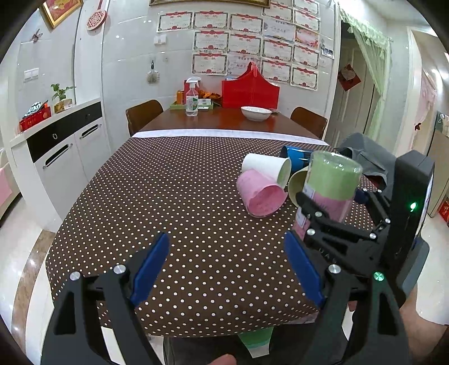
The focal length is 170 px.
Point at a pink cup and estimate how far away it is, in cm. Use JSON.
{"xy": [262, 196], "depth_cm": 26.8}
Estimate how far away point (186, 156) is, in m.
0.45
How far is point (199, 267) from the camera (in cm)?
20.3
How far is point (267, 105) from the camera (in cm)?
114.7
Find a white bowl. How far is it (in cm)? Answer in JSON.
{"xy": [254, 113], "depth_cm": 80.8}
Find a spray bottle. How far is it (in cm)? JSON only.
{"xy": [192, 94], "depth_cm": 80.8}
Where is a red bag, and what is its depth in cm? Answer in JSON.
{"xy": [250, 90], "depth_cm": 107.2}
